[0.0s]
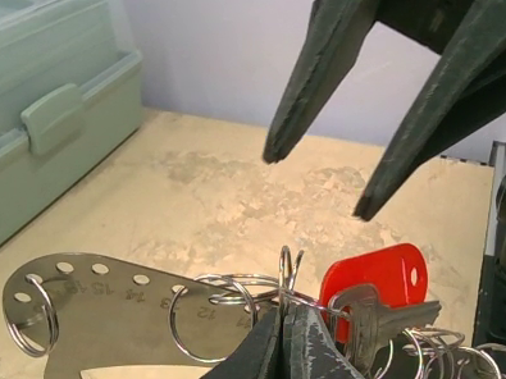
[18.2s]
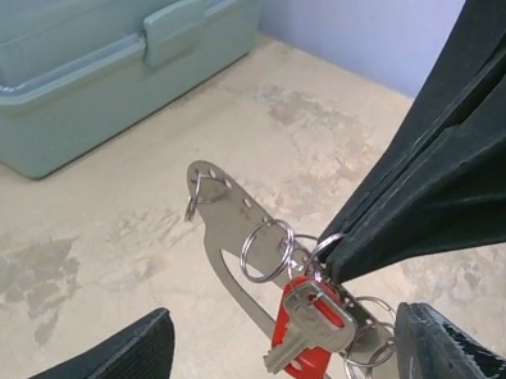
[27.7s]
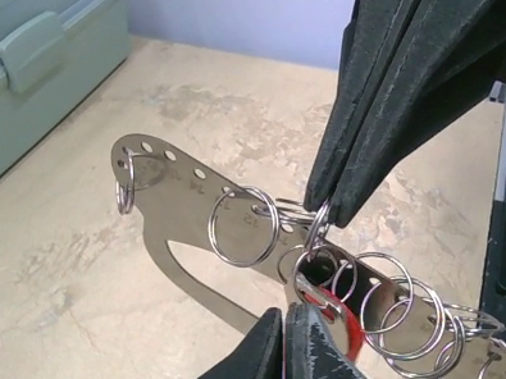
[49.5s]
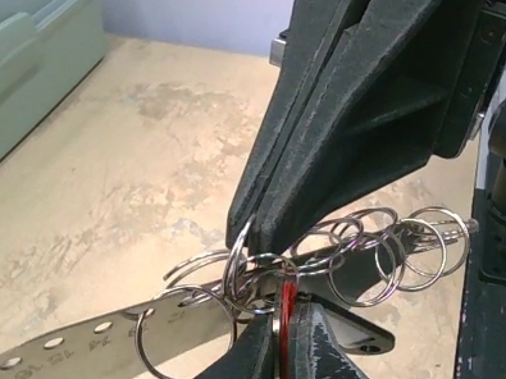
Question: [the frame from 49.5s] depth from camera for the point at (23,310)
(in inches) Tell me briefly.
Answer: Around 20 inches.

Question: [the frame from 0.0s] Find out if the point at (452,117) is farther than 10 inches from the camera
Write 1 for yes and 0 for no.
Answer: 0

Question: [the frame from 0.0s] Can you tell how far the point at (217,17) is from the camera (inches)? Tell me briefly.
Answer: Around 34 inches.

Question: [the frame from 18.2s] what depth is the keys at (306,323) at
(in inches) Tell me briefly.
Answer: Roughly 7 inches.

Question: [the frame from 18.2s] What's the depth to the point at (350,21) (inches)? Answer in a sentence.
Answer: The camera is 33 inches from the point at (350,21).

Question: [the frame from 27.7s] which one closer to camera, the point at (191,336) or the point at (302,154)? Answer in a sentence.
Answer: The point at (191,336) is closest.

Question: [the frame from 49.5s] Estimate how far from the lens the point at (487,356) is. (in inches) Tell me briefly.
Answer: Depth: 17 inches.

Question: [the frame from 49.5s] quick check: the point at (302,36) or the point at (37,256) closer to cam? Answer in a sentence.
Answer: I'd say the point at (302,36).

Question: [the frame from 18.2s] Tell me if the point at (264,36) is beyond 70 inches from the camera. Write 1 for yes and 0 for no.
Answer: 0

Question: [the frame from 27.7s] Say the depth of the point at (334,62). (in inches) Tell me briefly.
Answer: 33 inches or so.

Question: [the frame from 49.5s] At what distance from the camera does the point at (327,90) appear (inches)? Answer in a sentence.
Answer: The point at (327,90) sits about 5 inches away.

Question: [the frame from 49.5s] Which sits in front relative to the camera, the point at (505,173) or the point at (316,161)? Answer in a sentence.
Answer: That would be the point at (316,161).

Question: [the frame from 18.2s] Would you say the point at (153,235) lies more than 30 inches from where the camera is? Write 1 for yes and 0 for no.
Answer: 0

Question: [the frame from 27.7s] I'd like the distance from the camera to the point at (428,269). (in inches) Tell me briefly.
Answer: 20 inches, roughly.

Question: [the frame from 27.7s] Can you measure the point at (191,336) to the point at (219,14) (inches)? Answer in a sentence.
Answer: I get 22 inches.

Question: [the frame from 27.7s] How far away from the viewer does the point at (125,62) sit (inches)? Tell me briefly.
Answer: Estimated at 32 inches.

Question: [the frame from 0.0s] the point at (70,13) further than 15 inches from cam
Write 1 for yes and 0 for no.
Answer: 1

